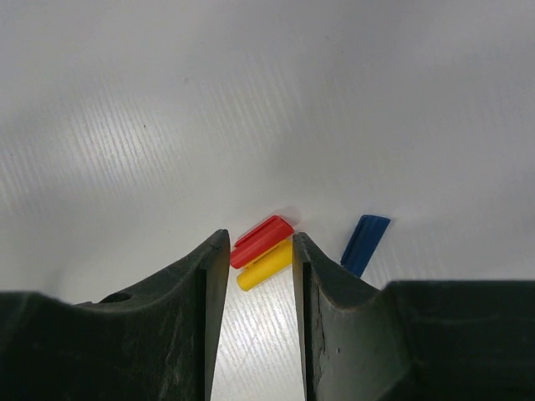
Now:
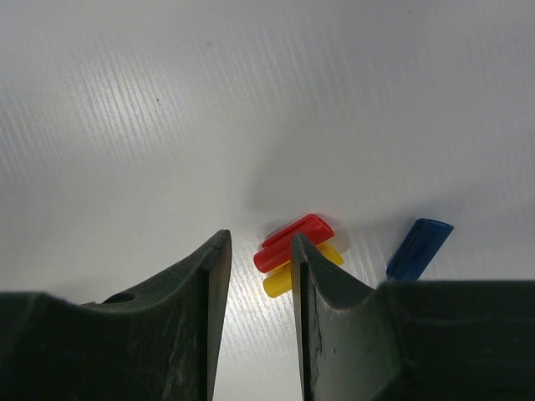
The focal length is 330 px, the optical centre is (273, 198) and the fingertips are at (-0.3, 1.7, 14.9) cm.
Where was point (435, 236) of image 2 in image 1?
[376, 229]
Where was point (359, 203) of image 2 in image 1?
[313, 204]
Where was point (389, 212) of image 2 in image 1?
[338, 211]
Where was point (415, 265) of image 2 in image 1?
[362, 255]
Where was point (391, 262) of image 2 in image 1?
[343, 254]
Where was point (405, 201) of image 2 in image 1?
[351, 201]
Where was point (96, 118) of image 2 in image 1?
[92, 142]
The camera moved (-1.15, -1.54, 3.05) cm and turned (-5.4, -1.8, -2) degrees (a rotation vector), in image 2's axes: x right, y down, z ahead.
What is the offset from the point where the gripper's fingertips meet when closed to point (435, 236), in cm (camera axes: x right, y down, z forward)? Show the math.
Same point in image 1: (376, 229)
Lens distortion: small
Corrected for the turn = (376, 229) rotated by (5.4, 1.8, 2) degrees = (386, 202)
Parallax in x = 386 - 435 = -49 px
Pixels from centre = 386 - 273 = 113 px
Depth = (focal length * move right - pixels from centre * move ahead) / parallax = (330 * (-1.15) - 113 * 3.05) / (-49) = (-379.5 - 344.65) / (-49) = -724.15 / (-49) = 14.8 cm
Right of the camera = (x - centre x) * depth / focal length = (435 - 273) * 14.8 / 330 = 7.3 cm
Down from the camera = (y - centre y) * depth / focal length = (236 - 198) * 14.8 / 330 = 1.7 cm
Offset = (right, down, depth) - fingertips = (7.3, 1.7, 14.8) - (-0.3, 1.7, 14.9) = (7.6, 0.0, -0.1) cm
Between the fingers? no
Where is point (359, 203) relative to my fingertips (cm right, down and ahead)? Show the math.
Same point in image 1: (313, 204)
Lens distortion: small
Corrected for the turn = (313, 204) rotated by (5.4, 1.8, 2) degrees = (324, 174)
Parallax in x = 324 - 359 = -35 px
Pixels from centre = 324 - 273 = 51 px
Depth = (focal length * move right - pixels from centre * move ahead) / parallax = (330 * (-1.15) - 51 * 3.05) / (-35) = (-379.5 - 155.55) / (-35) = -535.05 / (-35) = 15.3 cm
Right of the camera = (x - centre x) * depth / focal length = (359 - 273) * 15.3 / 330 = 4.0 cm
Down from the camera = (y - centre y) * depth / focal length = (203 - 198) * 15.3 / 330 = 0.2 cm
Offset = (right, down, depth) - fingertips = (4.0, 0.2, 15.3) - (-0.3, 1.7, 14.9) = (4.3, -1.5, 0.4) cm
Between the fingers? maybe
